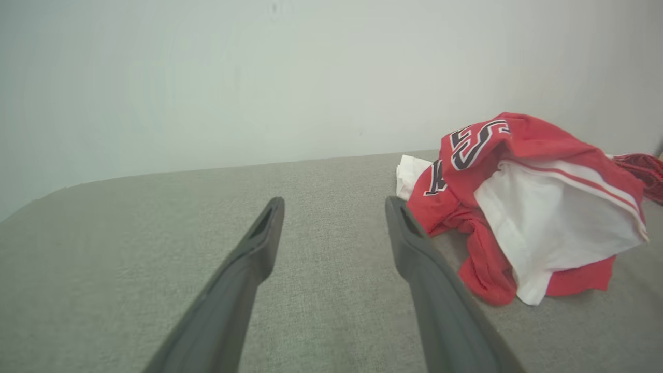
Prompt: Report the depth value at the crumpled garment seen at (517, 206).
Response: Around 20.0 cm.

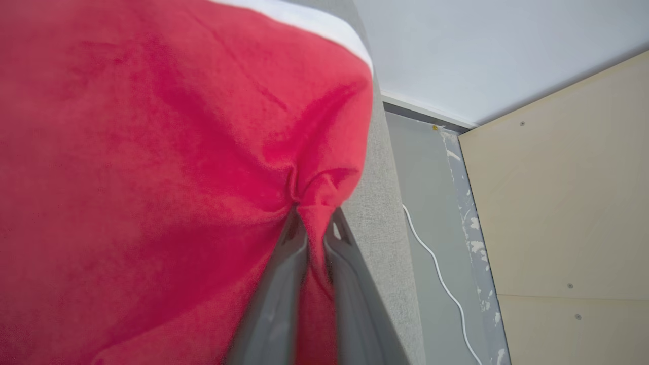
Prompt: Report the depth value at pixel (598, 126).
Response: Around 57.3 cm.

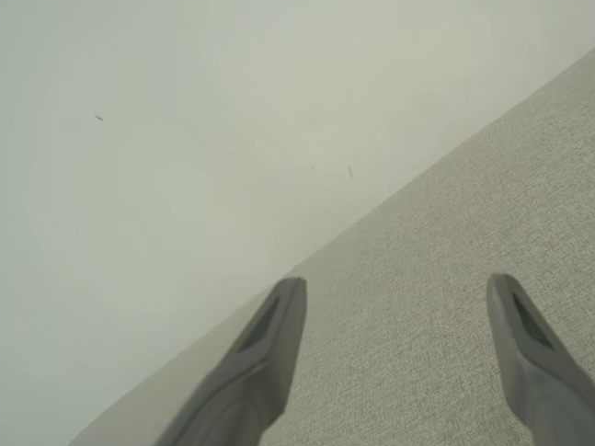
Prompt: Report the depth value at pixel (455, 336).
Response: Around 21.7 cm.

